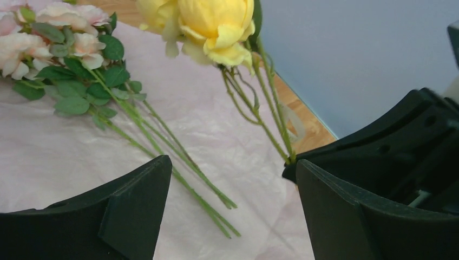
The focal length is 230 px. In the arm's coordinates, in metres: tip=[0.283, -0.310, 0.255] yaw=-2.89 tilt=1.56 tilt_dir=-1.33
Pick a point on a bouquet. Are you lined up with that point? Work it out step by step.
Bouquet: at (63, 62)
Where the gripper would land if lowered straight down: (160, 244)
Error right in the image ≈ -0.206 m
Error up in the image ≈ 0.220 m
Image right, in the arm's axes = (cos(yaw), sin(yaw)) = (cos(-2.89), sin(-2.89)) = (-0.969, -0.249)
Image up, in the arm's axes = (-sin(yaw), cos(yaw)) = (0.249, -0.969)
Move = error right × image right + error up × image up = -0.206 × (-0.969, -0.249) + 0.220 × (0.249, -0.969) = (0.254, -0.162) m
Target = tip + move = (0.283, -0.310) + (0.254, -0.162) = (0.537, -0.472) m
Distance to move = √(0.254² + (-0.162)²) = 0.301 m
Lined up (within 0.02 m)? 0.301 ≥ 0.02, so no
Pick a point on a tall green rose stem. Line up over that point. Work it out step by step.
Tall green rose stem: at (217, 218)
Where the gripper would land if lowered straight down: (160, 244)
Error right in the image ≈ 0.081 m
Error up in the image ≈ 0.050 m
Image right, in the arm's axes = (cos(yaw), sin(yaw)) = (cos(-2.89), sin(-2.89)) = (-0.969, -0.249)
Image up, in the arm's axes = (-sin(yaw), cos(yaw)) = (0.249, -0.969)
Move = error right × image right + error up × image up = 0.081 × (-0.969, -0.249) + 0.050 × (0.249, -0.969) = (-0.066, -0.069) m
Target = tip + move = (0.283, -0.310) + (-0.066, -0.069) = (0.217, -0.379) m
Distance to move = √((-0.066)² + (-0.069)²) = 0.095 m
Already lined up (within 0.02 m)? 0.095 ≥ 0.02, so no
